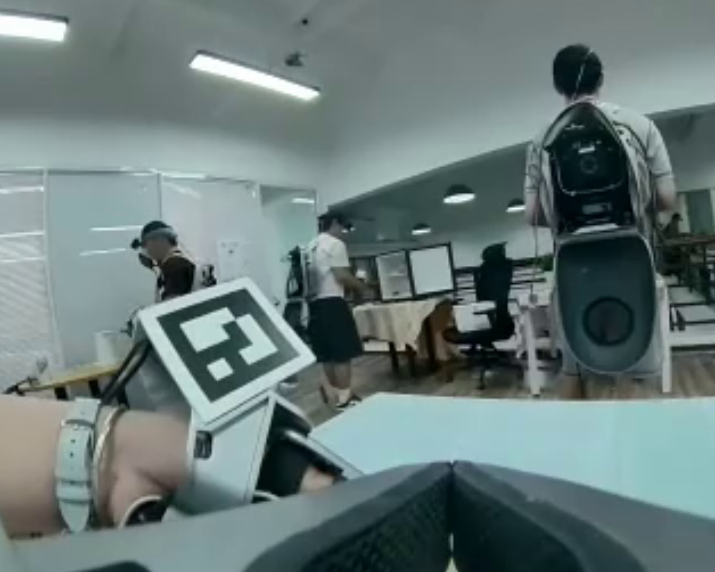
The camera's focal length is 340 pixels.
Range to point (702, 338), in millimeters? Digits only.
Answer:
1918
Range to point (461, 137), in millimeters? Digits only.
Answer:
3430
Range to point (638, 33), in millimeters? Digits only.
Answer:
2024
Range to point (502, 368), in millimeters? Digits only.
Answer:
2829
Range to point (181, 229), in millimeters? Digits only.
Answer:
3488
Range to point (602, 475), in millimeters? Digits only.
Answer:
276
